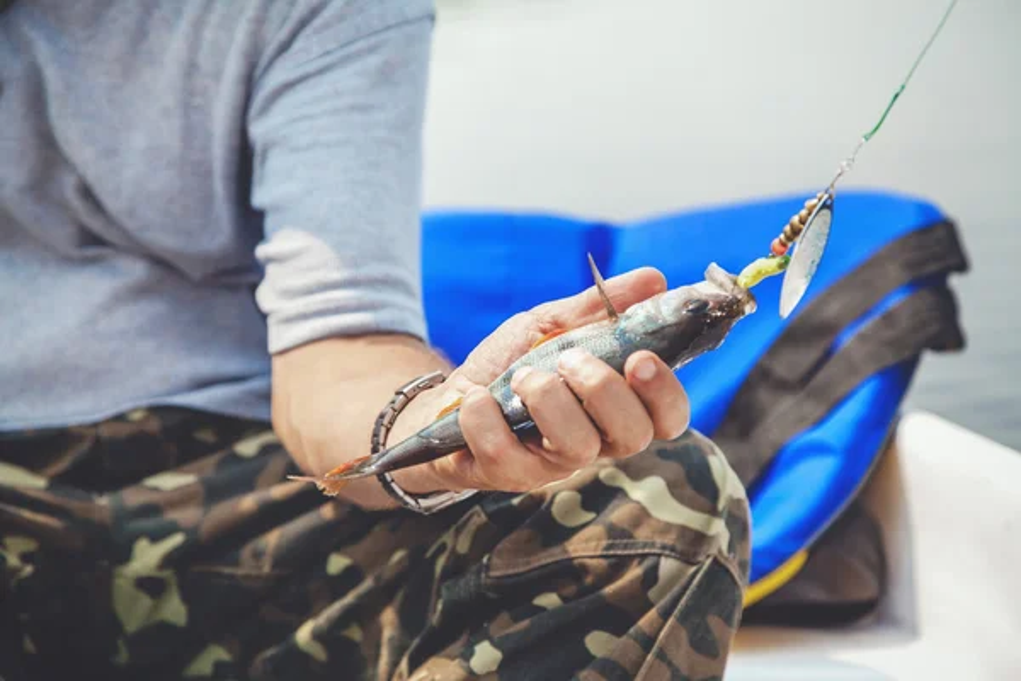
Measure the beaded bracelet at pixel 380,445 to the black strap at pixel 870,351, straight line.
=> Roughly 43.4 cm
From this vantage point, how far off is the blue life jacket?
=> Roughly 91.9 cm
